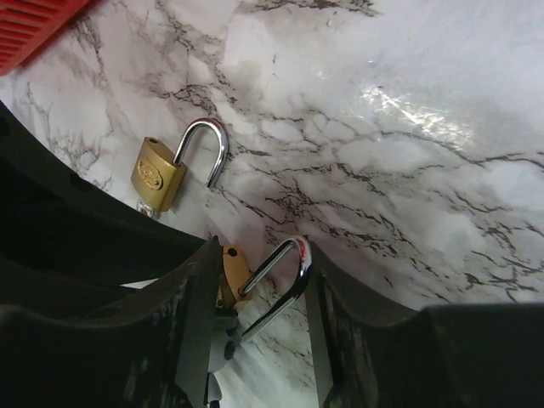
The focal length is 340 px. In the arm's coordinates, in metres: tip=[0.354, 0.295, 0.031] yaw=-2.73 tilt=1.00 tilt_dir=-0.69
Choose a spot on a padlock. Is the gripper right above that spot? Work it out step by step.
Padlock: pixel (159, 170)
Where the gripper would land: (273, 247)
Error right in the image ≈ -0.076 m
Error up in the image ≈ 0.040 m
Image right, in the arm's axes = (cos(yaw), sin(yaw)) = (cos(-2.73), sin(-2.73)) = (-0.916, -0.400)
Image up, in the arm's axes = (-sin(yaw), cos(yaw)) = (0.400, -0.916)
Move = error right × image right + error up × image up = -0.076 × (-0.916, -0.400) + 0.040 × (0.400, -0.916) = (0.086, -0.006) m
Target = tip + move = (0.354, 0.295) + (0.086, -0.006) = (0.440, 0.289) m
Length of the move = √(0.086² + (-0.006)²) = 0.086 m
Lined up (within 0.02 m)? 0.086 ≥ 0.02, so no
